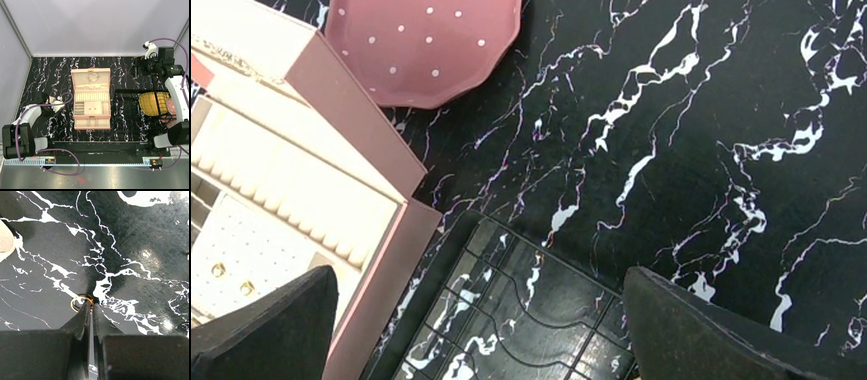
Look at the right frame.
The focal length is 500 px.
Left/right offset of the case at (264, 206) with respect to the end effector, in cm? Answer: 18.4 to the left
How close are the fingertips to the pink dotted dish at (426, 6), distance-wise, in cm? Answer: 38.9
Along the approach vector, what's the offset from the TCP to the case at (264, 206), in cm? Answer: 19.3
